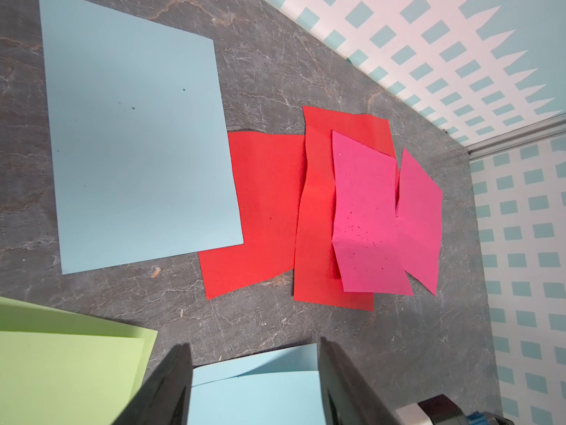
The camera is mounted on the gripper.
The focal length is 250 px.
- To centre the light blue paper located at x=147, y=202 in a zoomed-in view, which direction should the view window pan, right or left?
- left
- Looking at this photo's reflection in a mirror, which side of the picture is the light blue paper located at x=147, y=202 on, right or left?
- right
